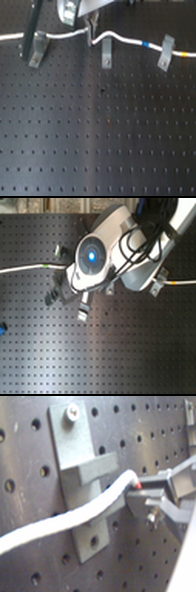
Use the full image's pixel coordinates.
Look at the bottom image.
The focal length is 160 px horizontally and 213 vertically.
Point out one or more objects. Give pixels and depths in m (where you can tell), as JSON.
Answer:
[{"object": "white cable", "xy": [68, 523]}, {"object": "grey clip bracket", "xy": [79, 474], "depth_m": 0.087}]

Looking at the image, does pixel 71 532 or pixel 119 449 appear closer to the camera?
pixel 71 532

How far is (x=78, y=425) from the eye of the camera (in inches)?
4.42

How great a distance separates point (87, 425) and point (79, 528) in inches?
2.22

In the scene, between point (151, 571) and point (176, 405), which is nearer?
point (151, 571)

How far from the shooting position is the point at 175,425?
0.674ft

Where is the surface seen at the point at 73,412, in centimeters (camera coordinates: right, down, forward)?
(-1.7, -4.3, 10.6)

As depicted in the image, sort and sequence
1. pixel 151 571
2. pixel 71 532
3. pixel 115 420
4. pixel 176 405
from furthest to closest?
pixel 176 405, pixel 151 571, pixel 115 420, pixel 71 532

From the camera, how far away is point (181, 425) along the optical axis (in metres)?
0.218

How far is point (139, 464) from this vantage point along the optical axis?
157 millimetres

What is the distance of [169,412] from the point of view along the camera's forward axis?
19.5 centimetres

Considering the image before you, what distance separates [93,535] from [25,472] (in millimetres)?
60

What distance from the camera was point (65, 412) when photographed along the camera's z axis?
104 millimetres

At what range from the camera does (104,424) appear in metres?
0.130

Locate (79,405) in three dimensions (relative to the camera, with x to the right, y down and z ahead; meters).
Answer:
(-0.014, -0.049, 0.113)

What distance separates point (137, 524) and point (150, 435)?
0.079m

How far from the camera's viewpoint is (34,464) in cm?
9.8
